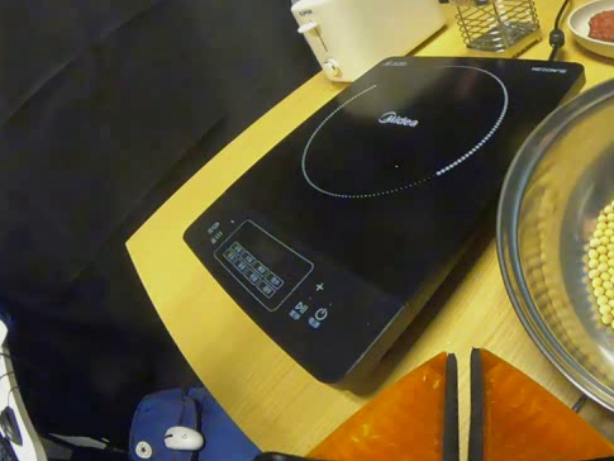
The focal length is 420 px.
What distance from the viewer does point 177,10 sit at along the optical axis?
0.976m

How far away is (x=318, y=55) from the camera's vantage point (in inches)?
21.78

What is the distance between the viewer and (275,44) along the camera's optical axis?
99.6 cm

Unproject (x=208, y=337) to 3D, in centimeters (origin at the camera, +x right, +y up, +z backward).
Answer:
(-9.4, -10.6, -35.0)

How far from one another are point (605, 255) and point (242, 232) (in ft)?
0.870

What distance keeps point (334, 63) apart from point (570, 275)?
0.474 m

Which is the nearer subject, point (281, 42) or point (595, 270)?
point (595, 270)

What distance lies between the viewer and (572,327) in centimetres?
17.0

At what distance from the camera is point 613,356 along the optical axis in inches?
6.10

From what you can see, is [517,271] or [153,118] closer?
[517,271]

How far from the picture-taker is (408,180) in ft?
0.904

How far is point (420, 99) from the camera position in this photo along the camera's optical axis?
346 mm

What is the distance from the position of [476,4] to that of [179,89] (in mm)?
903

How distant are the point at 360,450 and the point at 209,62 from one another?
118.9 centimetres

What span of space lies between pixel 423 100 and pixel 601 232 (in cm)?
21.2

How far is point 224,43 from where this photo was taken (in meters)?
1.050

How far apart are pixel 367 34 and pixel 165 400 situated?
960 mm

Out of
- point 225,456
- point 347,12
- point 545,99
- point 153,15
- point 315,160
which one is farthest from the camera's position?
point 153,15

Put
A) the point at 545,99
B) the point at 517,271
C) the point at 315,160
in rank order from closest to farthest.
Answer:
the point at 517,271 → the point at 545,99 → the point at 315,160

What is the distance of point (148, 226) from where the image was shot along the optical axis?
0.580m

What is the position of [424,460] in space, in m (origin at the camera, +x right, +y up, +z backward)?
(0.021, -0.062, -0.080)

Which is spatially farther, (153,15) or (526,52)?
(153,15)

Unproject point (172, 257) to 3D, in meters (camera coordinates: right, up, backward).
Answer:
(-0.165, -0.039, -0.477)
